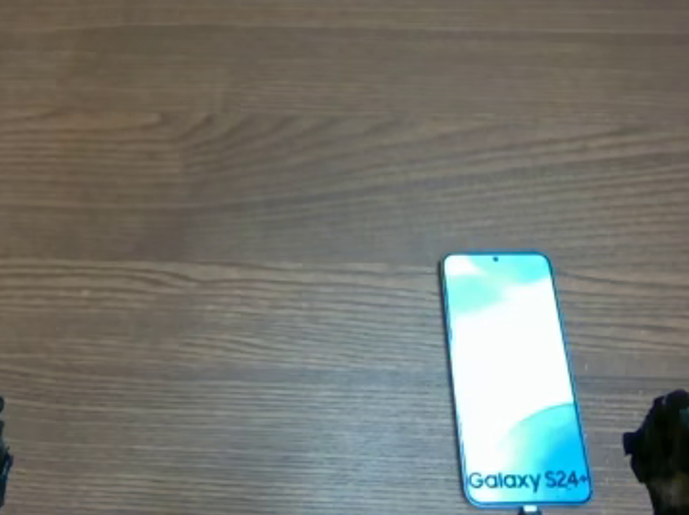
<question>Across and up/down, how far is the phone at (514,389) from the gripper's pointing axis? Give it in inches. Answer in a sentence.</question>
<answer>The in-plane displacement from the gripper axis to the phone at (514,389) amounts to 5.2 inches right and 7.8 inches down.</answer>
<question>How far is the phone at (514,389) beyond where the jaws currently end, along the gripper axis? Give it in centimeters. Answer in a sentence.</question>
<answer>The forward distance from the fingertips along the approach axis to the phone at (514,389) is 23.1 centimeters.</answer>
